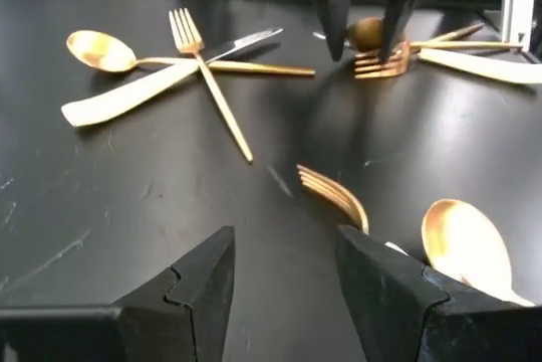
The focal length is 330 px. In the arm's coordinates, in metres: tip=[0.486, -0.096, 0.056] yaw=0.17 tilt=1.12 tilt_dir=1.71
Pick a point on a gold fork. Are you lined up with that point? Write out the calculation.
Gold fork: at (189, 43)
Going straight down, the gripper lands at: (271, 309)
Error right in the image ≈ -0.067 m
Error up in the image ≈ 0.228 m
Image right, in the arm's axes = (cos(yaw), sin(yaw)) = (cos(0.17), sin(0.17)) = (0.986, 0.169)
Image up, in the arm's axes = (-sin(yaw), cos(yaw)) = (-0.169, 0.986)
Move = error right * image right + error up * image up = -0.067 * (0.986, 0.169) + 0.228 * (-0.169, 0.986) = (-0.105, 0.213) m
Target = tip + move = (0.486, -0.096) + (-0.105, 0.213) = (0.381, 0.117) m
Length of the move = sqrt((-0.105)^2 + 0.213^2) = 0.237 m
Lined up (within 0.02 m)? 0.237 >= 0.02, so no
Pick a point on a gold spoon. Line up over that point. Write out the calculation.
Gold spoon: at (466, 250)
Going straight down, the gripper lands at: (271, 309)
Error right in the image ≈ 0.092 m
Error up in the image ≈ 0.022 m
Image right, in the arm's axes = (cos(yaw), sin(yaw)) = (cos(0.17), sin(0.17)) = (0.986, 0.169)
Image up, in the arm's axes = (-sin(yaw), cos(yaw)) = (-0.169, 0.986)
Move = error right * image right + error up * image up = 0.092 * (0.986, 0.169) + 0.022 * (-0.169, 0.986) = (0.087, 0.037) m
Target = tip + move = (0.486, -0.096) + (0.087, 0.037) = (0.573, -0.059) m
Length of the move = sqrt(0.087^2 + 0.037^2) = 0.095 m
Lined up before moving (within 0.02 m)? 0.095 >= 0.02, so no
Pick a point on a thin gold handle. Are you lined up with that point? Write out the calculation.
Thin gold handle: at (218, 96)
Going straight down, the gripper lands at: (271, 309)
Error right in the image ≈ -0.037 m
Error up in the image ≈ 0.163 m
Image right, in the arm's axes = (cos(yaw), sin(yaw)) = (cos(0.17), sin(0.17)) = (0.986, 0.169)
Image up, in the arm's axes = (-sin(yaw), cos(yaw)) = (-0.169, 0.986)
Move = error right * image right + error up * image up = -0.037 * (0.986, 0.169) + 0.163 * (-0.169, 0.986) = (-0.064, 0.154) m
Target = tip + move = (0.486, -0.096) + (-0.064, 0.154) = (0.422, 0.058) m
Length of the move = sqrt((-0.064)^2 + 0.154^2) = 0.167 m
Lined up (within 0.02 m)? 0.167 >= 0.02, so no
